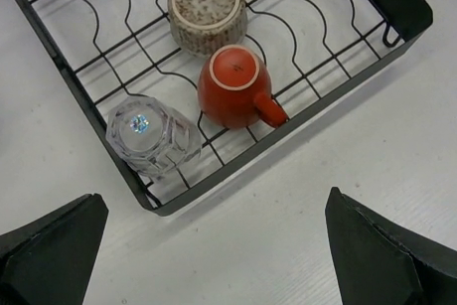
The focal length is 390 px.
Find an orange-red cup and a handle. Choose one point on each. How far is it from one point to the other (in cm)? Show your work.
Orange-red cup: at (233, 84), depth ≈ 28.9 cm
Handle: at (273, 115), depth ≈ 30.5 cm
Offset across the image ≈ 3.8 cm
Depth offset = 30.5 - 28.9 = 1.6 cm
Total distance = sqrt(offset across the image^2 + depth offset^2) = sqrt(3.8^2 + 1.6^2) = 4.1 cm
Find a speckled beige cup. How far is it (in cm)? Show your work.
Position in the image: (205, 3)
Opposite edges: (170, 16), (245, 7)
Apparent span = sqrt((245 - 170)^2 + (16 - 7)^2) = 76 px
Actual span ≈ 6.3 cm
Depth = focal length * actual span / apparent span = 390 * 6.3 / 76 = 32.3 cm
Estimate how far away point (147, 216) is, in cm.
35.1
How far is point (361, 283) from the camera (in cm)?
10.4
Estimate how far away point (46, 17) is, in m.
0.394
